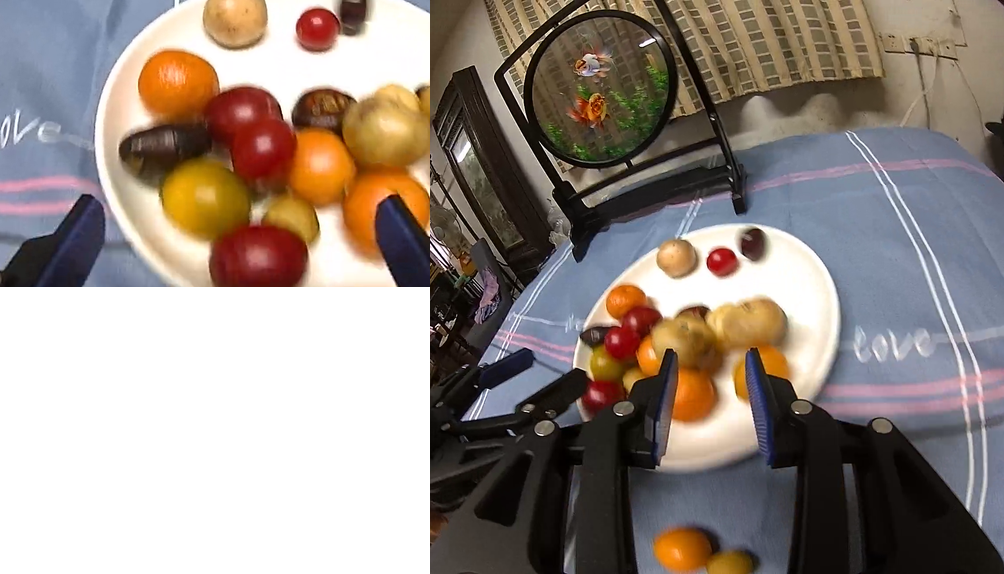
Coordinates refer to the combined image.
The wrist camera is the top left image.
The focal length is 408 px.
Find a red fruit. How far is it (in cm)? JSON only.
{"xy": [262, 150], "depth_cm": 17.5}
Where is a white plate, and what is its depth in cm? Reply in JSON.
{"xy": [404, 40], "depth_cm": 28.5}
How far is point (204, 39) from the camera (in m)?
0.283
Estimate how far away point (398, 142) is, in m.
0.169
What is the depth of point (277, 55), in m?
0.287
